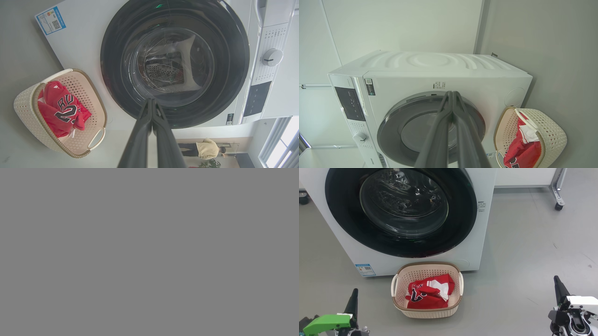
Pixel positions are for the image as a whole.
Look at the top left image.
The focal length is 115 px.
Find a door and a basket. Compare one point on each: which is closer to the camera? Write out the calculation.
Door: at (233, 57), depth ≈ 31.4 cm
Basket: at (23, 110), depth ≈ 27.1 cm
Depths: 27.1 < 31.4
Closer: basket
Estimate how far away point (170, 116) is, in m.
0.441
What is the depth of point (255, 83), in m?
0.390
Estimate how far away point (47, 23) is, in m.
0.352
